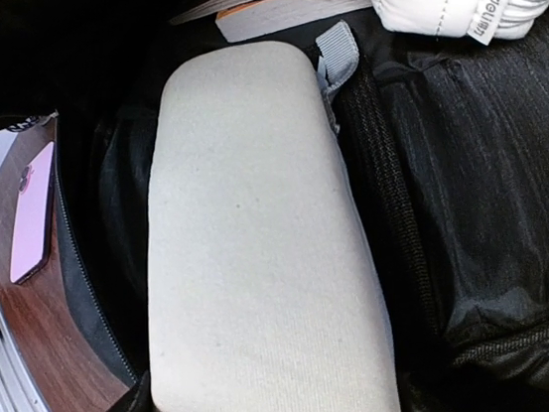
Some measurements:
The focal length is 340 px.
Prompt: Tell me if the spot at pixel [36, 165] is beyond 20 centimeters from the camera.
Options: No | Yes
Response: Yes

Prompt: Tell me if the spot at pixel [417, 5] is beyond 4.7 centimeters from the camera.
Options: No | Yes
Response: Yes

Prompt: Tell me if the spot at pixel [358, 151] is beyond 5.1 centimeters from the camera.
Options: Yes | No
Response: Yes

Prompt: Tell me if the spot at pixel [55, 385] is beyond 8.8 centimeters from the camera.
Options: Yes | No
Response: Yes

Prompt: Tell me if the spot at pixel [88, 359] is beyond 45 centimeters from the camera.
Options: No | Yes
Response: No

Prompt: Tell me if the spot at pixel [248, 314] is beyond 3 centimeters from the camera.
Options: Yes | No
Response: Yes

